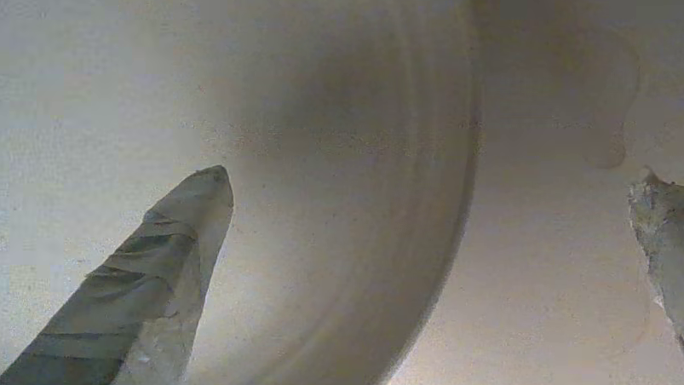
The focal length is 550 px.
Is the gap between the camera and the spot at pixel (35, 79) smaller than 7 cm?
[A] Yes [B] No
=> B
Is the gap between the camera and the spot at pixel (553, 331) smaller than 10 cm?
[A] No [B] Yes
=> A
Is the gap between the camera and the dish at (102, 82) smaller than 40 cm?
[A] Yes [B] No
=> A
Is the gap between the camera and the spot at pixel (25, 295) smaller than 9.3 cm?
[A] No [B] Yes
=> A
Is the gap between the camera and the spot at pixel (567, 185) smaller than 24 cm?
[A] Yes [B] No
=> A
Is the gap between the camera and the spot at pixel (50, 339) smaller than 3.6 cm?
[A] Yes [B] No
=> B
